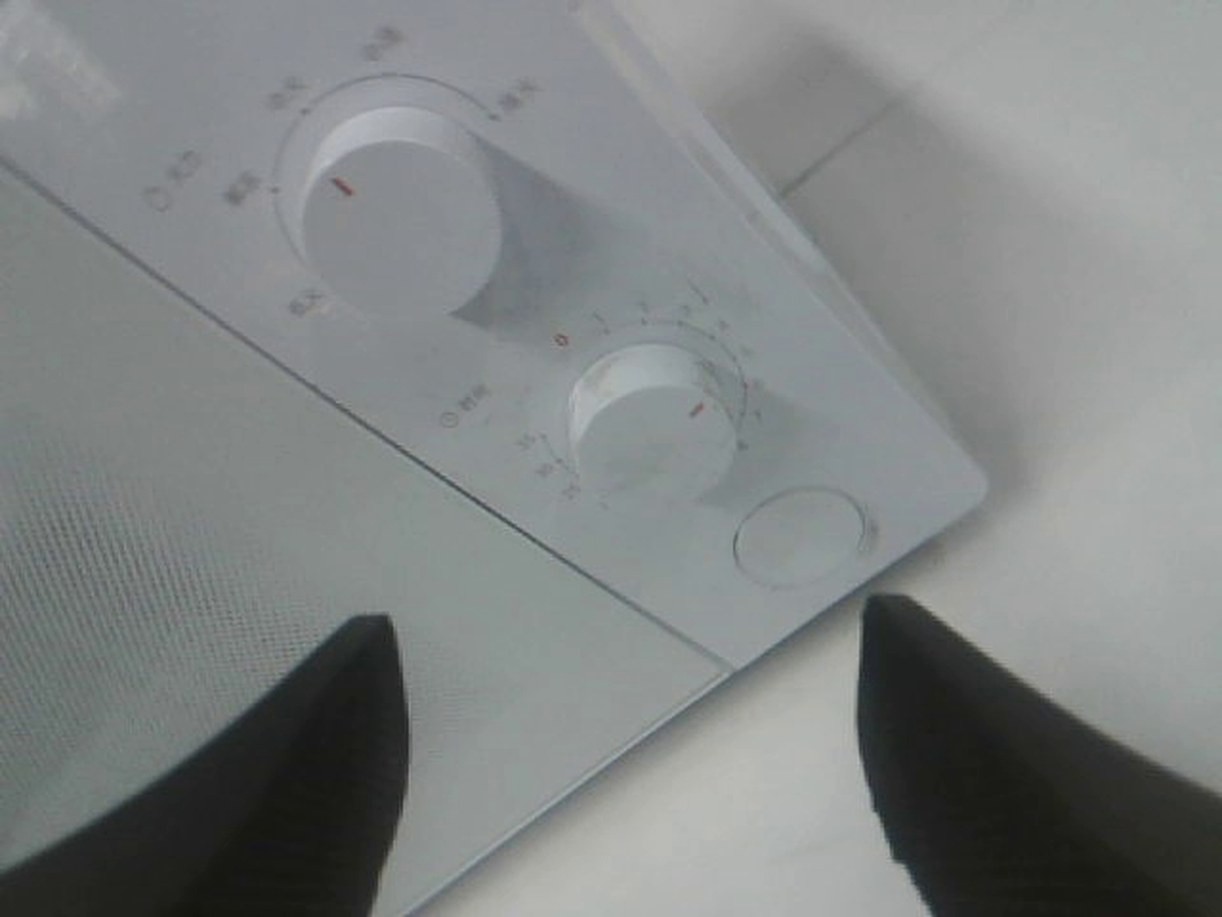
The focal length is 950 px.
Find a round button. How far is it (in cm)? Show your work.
Location: (799, 537)
Edges: (738, 565), (859, 509)
Apparent span = √((859 − 738)² + (565 − 509)²) = 133 px
Actual span ≈ 3.5 cm
Distance = focal length × actual span ÷ apparent span = 950 × 3.5 ÷ 133 = 25.0 cm
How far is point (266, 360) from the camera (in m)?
0.206
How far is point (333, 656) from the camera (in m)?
0.110
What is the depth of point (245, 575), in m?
0.238
